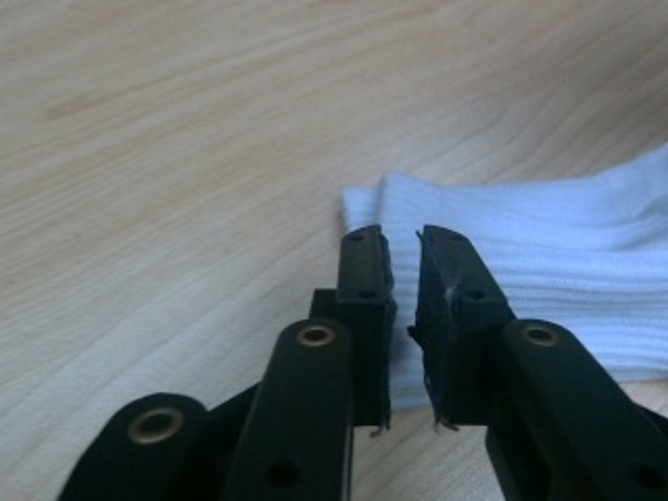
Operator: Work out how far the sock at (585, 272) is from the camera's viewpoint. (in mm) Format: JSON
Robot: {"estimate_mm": 122}
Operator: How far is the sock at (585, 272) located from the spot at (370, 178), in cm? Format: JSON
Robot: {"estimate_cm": 7.7}
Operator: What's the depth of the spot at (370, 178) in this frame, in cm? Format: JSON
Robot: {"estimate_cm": 16.3}
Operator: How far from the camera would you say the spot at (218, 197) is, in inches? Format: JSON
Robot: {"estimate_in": 6.4}
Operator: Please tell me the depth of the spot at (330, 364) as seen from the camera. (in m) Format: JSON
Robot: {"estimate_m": 0.067}
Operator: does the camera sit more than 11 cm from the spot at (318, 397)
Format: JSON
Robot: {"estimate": false}
